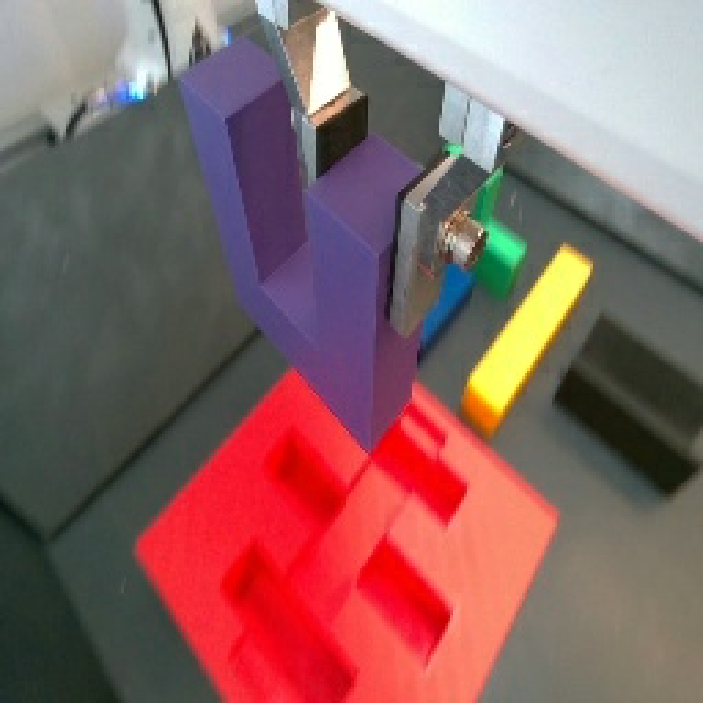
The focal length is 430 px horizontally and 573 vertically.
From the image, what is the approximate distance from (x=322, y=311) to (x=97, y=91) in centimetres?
65.9

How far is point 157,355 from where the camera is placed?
41.7 cm

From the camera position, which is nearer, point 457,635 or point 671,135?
point 671,135

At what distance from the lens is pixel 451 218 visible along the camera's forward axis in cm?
11.3

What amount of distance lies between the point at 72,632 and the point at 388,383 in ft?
1.018

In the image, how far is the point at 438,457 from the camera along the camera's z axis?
35.7cm

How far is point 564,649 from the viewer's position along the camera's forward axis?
33.7cm

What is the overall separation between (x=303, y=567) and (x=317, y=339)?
17.8 cm

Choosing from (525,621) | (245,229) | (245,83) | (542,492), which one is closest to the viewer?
(245,83)

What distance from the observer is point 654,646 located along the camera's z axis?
0.338 metres

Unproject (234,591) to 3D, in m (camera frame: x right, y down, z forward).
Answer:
(-0.086, 0.141, 0.340)

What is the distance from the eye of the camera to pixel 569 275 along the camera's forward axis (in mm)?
473

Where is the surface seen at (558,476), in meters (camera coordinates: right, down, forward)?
(0.204, 0.087, 0.405)

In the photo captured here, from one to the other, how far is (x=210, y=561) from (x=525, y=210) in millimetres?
510

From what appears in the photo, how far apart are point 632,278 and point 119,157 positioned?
1.901 feet

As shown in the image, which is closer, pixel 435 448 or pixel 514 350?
pixel 435 448

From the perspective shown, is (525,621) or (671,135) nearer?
(671,135)

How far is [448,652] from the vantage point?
288mm

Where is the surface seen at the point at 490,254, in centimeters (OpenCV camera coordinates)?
(16.7, -8.6, 48.7)

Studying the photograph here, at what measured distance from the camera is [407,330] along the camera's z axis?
14.1cm

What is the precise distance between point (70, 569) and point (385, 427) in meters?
0.321

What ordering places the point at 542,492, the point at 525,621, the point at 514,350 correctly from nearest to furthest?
the point at 525,621, the point at 542,492, the point at 514,350

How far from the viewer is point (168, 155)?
410 millimetres
